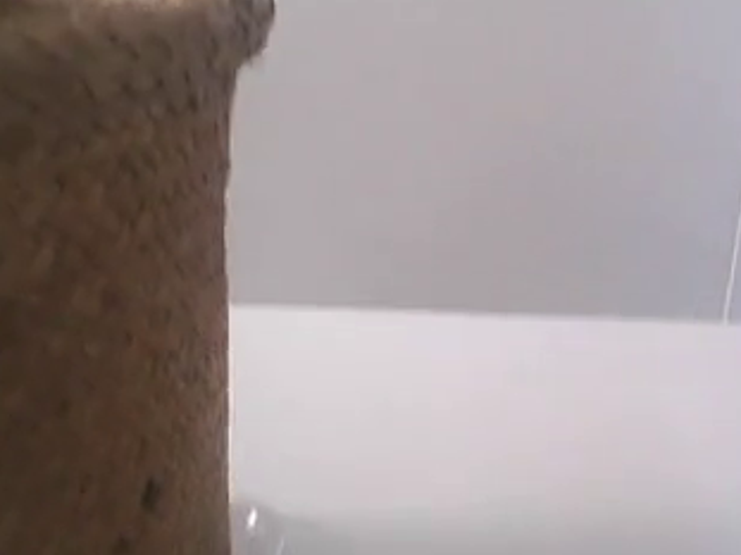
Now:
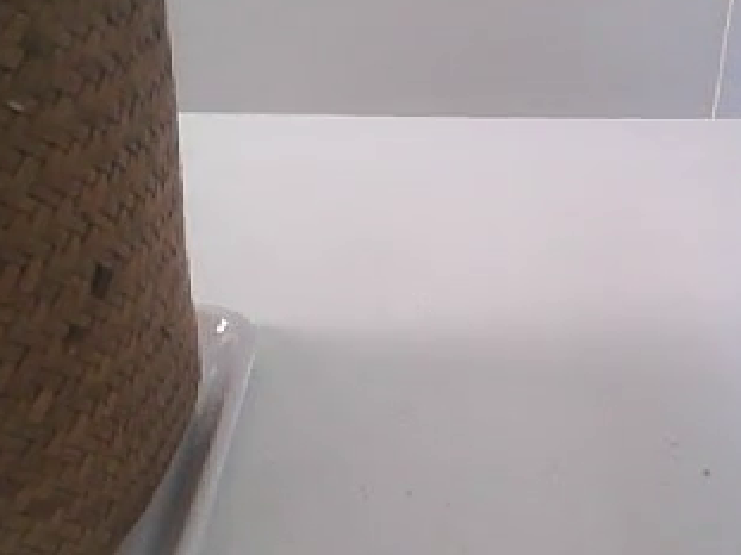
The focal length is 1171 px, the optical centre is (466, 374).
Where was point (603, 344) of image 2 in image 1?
[617, 546]
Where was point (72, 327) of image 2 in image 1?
[121, 540]
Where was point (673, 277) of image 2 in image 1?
[685, 479]
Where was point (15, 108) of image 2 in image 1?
[90, 353]
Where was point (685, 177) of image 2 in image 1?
[700, 376]
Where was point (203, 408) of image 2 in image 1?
out of view
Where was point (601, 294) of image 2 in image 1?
[616, 494]
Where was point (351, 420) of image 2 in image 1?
out of view
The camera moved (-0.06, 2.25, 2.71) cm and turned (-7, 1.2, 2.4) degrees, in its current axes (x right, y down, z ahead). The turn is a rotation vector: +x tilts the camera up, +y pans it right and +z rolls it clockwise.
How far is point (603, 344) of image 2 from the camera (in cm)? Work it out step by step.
Same point in image 1: (617, 546)
Lens distortion: small
Corrected for the turn = (617, 546) rotated by (7, -1.2, -2.4) degrees = (595, 396)
Disparity in y = 396 - 344 = 52 px
Pixels from centre = 396 - 374 = 22 px
Depth = (focal length × move down - pixels from centre × move ahead) / disparity = (1171 × 2.25 - 22 × 2.71) / 52 = (2634.75 - 59.62) / 52 = 2575.13 / 52 = 49.5 cm
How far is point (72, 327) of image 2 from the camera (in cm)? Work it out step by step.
Same point in image 1: (121, 540)
Lens distortion: small
Corrected for the turn = (121, 540) rotated by (7, -1.2, -2.4) degrees = (102, 411)
Disparity in y = 411 - 327 = 84 px
Pixels from centre = 411 - 374 = 37 px
Depth = (focal length × move down - pixels from centre × move ahead) / disparity = (1171 × 2.25 - 37 × 2.71) / 84 = (2634.75 - 100.27) / 84 = 2534.48 / 84 = 30.2 cm
